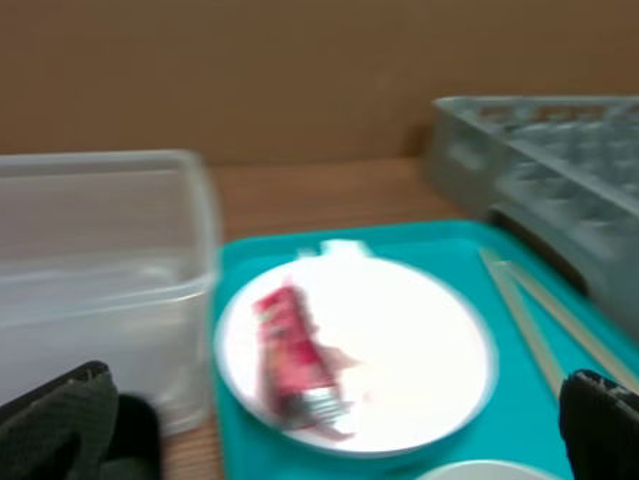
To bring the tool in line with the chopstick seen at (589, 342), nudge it right.
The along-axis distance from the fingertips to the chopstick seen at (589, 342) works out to 0.22 m.
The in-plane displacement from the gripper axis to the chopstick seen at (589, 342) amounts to 0.20 m right and 0.17 m down.
